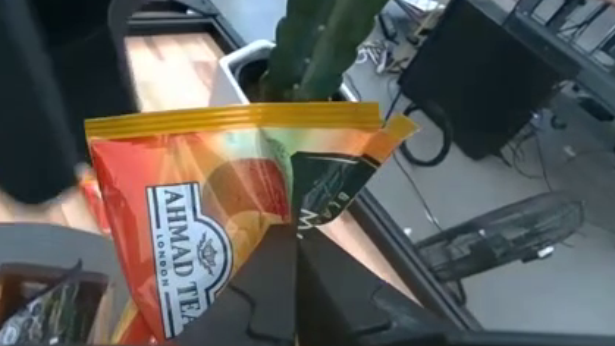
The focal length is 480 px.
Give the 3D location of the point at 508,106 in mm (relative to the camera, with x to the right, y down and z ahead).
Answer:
(924, -313, 2338)

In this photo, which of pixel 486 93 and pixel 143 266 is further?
pixel 486 93

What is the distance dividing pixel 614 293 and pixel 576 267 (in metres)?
0.18

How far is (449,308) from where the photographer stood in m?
0.51

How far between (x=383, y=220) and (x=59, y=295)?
0.36 metres

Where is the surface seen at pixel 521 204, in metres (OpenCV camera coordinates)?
(0.612, 0.090, 1.461)

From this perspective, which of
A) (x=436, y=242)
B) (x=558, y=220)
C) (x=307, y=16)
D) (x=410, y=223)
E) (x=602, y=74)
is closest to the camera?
(x=307, y=16)

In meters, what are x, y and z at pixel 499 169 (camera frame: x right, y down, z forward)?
(0.955, -0.020, 2.530)

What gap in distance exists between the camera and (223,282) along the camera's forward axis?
0.11 meters

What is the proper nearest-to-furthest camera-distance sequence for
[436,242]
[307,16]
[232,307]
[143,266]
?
[232,307], [143,266], [307,16], [436,242]

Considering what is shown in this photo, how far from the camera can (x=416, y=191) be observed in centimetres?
211.6

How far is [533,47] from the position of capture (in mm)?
2208

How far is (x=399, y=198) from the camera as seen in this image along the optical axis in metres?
2.04

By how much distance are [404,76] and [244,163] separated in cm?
252.7

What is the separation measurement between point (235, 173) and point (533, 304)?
213.1cm

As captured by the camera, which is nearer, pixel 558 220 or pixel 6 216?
pixel 6 216

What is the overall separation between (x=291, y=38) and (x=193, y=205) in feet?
0.95

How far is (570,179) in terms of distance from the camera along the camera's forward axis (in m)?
2.70

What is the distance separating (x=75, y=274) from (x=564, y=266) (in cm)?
234.3

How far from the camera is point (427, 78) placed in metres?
2.47

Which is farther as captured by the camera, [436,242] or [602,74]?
[602,74]

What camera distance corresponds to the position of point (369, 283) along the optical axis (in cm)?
7.7

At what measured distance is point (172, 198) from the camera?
111mm
